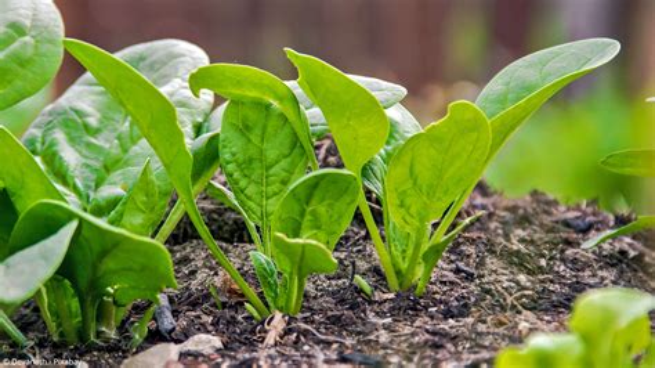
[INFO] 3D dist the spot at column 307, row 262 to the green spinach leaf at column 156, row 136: 7.2 cm.
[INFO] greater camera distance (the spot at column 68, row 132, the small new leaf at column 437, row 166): The spot at column 68, row 132.
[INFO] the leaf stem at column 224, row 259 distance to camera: 53.7 cm.
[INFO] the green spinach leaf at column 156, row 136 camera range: 51.1 cm.
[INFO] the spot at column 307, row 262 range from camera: 49.8 cm.
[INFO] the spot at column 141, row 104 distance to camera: 50.4 cm.
